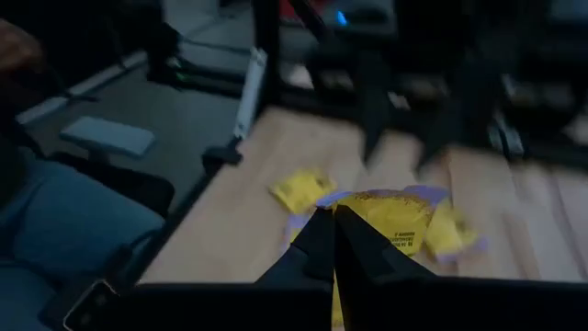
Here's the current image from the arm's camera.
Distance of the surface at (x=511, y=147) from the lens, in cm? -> about 49cm
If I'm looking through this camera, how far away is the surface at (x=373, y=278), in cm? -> about 6cm
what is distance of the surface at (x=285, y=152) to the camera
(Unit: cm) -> about 49cm
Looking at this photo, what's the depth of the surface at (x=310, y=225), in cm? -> about 9cm
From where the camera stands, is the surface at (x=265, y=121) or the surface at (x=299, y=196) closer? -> the surface at (x=299, y=196)
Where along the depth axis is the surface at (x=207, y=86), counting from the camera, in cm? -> about 63cm
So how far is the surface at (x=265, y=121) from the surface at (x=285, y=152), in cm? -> about 9cm
